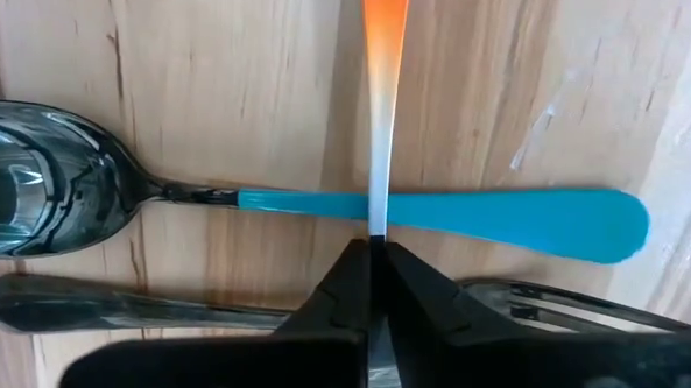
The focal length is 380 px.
Give the depth of the thin orange-handled utensil located at (382, 51) relative to the camera. Roughly is fine.
=> 93mm
At what distance from the camera does the teal-handled spoon located at (319, 206) appear? Roughly is fine.
=> 102mm
please estimate depth for the spot at (515, 0)
Roughly is fine.
=> 90mm
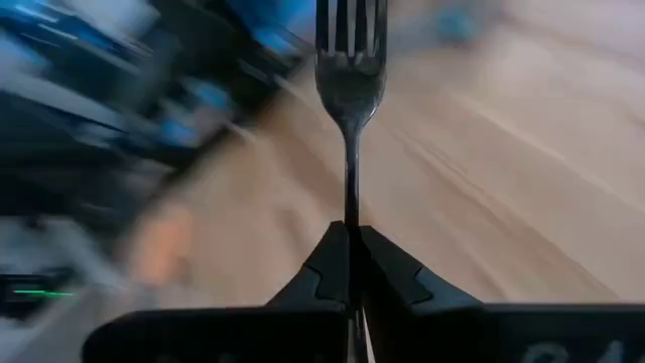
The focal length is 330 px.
Give the depth of the dark metal fork located at (349, 61) relative to the camera. Roughly is fine.
=> 104mm
At what distance from the camera does the spot at (107, 313) appear? Roughly is fine.
=> 455mm
please estimate depth for the spot at (427, 132)
Roughly is fine.
=> 302mm
